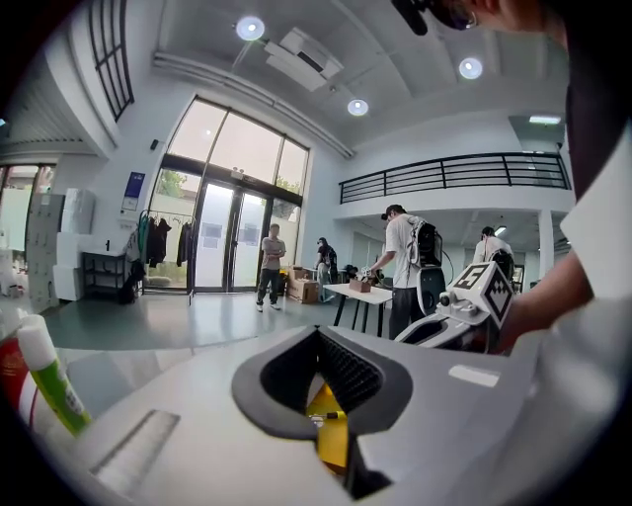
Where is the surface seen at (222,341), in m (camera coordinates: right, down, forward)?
(-1.069, 1.037, 1.404)

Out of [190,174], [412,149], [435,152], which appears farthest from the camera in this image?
[412,149]

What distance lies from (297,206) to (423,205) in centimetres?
320.5

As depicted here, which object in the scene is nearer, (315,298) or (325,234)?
(315,298)

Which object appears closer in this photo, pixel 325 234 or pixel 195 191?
pixel 195 191

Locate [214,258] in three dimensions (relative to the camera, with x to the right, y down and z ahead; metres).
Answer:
(-2.096, 0.139, 2.764)

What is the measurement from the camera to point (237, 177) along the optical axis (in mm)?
2859

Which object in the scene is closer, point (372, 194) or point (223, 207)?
point (223, 207)

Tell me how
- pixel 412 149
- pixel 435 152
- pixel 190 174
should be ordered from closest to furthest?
pixel 190 174, pixel 435 152, pixel 412 149

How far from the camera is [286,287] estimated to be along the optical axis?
3689 mm

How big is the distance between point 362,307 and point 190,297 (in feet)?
10.970

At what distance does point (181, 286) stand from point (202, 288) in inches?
17.74

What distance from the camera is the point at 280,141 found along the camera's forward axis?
3594mm

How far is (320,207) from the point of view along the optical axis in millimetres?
4337

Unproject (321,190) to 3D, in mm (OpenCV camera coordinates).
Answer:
(186, -1875, 4330)

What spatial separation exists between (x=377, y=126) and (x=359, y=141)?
2.601 feet

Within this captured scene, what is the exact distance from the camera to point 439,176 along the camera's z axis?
2.634 m

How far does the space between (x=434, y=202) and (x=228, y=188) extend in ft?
14.705

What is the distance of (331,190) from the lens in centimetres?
460.2

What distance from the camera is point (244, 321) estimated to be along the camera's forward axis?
6.483ft

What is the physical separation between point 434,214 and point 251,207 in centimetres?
430.3

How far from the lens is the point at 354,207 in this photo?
4.286m

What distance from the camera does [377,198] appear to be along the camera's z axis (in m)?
3.719
